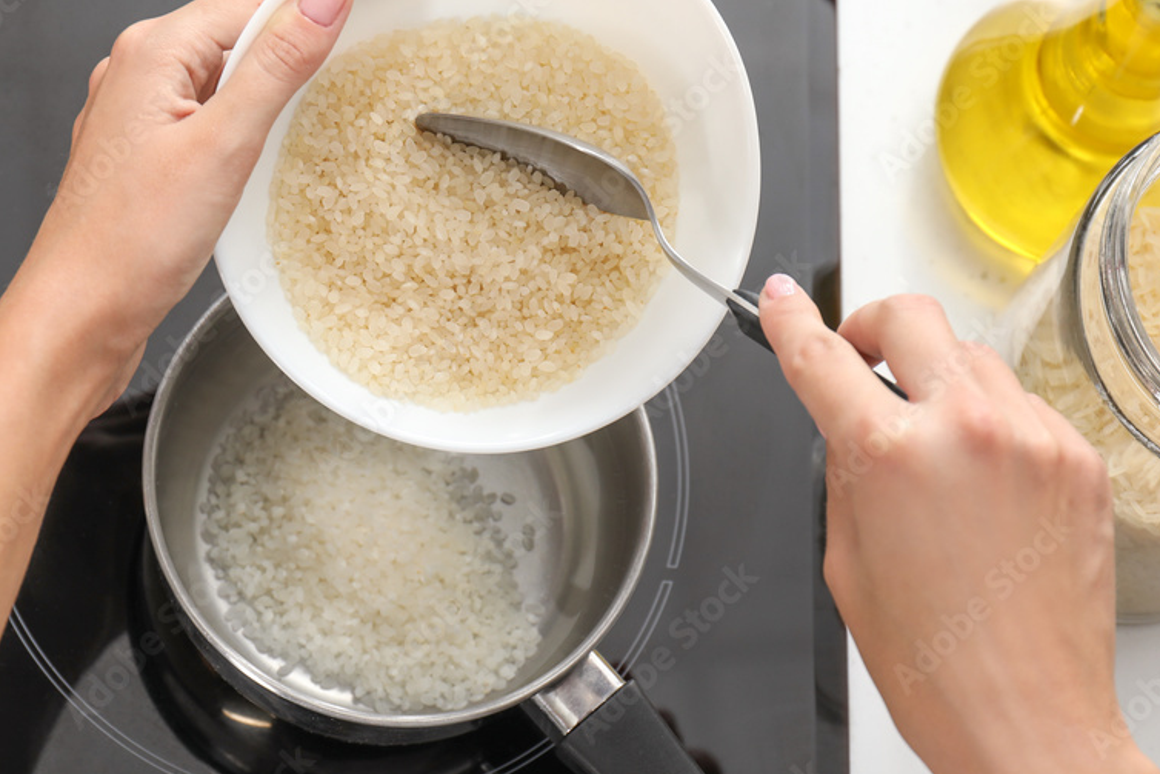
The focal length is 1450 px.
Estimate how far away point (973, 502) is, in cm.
34.2
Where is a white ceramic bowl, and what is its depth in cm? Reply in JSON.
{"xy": [599, 5], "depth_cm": 44.9}
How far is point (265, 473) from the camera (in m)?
0.490
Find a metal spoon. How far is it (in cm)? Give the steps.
Position in the image: (594, 191)
Edges: (423, 113), (903, 394)
Apparent span = sqrt((903 - 423)**2 + (394 - 113)**2) = 556 px
Real span ~ 16.5 cm
Depth = focal length * real span / apparent span = 1450 * 16.5 / 556 = 43.0 cm
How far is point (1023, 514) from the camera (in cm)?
34.1
